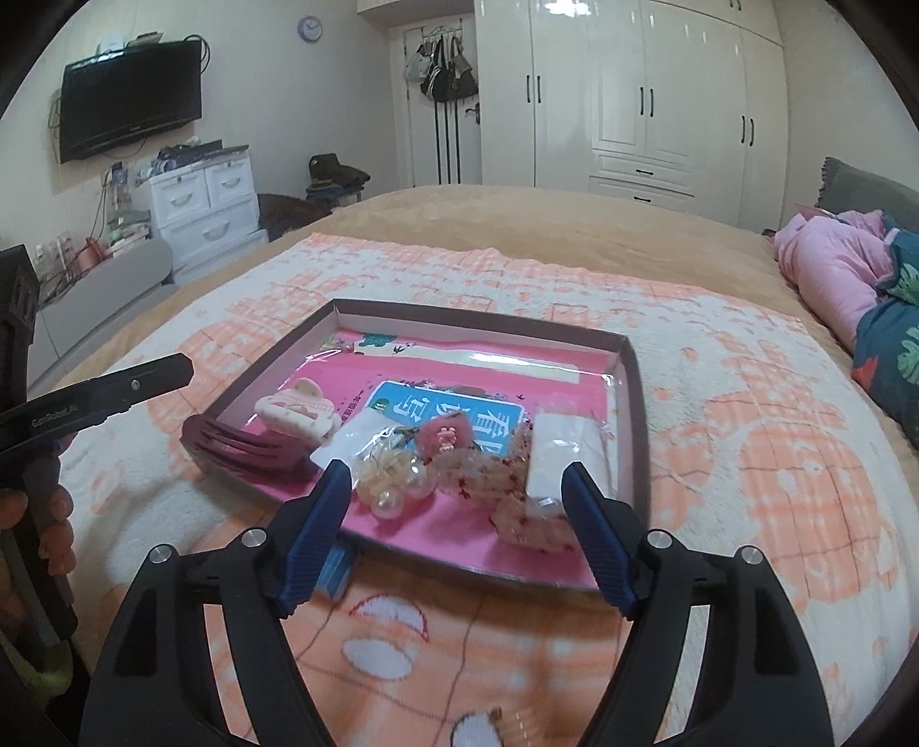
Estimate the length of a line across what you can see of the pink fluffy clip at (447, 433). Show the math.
Actual size ≈ 3.5 cm
Edges: (415, 443), (471, 427)
Size in pixels = √((471 - 415)² + (443 - 427)²) = 58 px
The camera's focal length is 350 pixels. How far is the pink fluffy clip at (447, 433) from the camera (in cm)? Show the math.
Distance = focal length × actual size / size in pixels = 350 × 3.5 / 58 = 21.1 cm
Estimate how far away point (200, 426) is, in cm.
21.0
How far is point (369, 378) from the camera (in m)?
0.302
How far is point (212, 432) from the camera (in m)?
0.210
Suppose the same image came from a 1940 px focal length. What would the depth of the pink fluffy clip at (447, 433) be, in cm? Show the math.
Distance = focal length × actual size / size in pixels = 1940 × 3.5 / 58 = 117.1 cm
